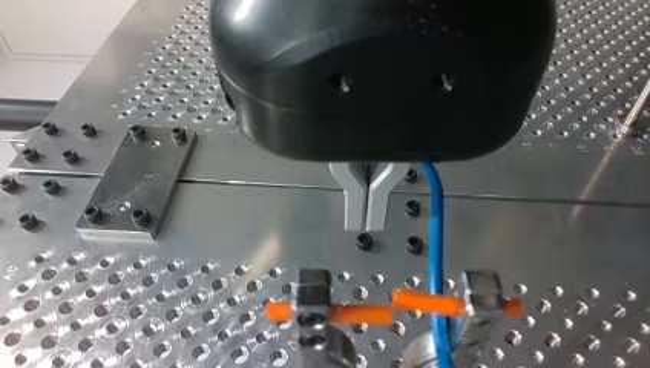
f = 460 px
Camera distance of the clip at [361, 313]?
=> 74 millimetres.
Camera distance of the point at [80, 184]?
=> 320 millimetres.
Camera distance of the point at [304, 206]?
=> 306 millimetres.
Camera distance of the point at [88, 186]?
=> 319 millimetres.
Camera distance of the point at [592, 347]?
=> 241 millimetres.
Camera distance of the point at [566, 325]?
=> 249 millimetres.
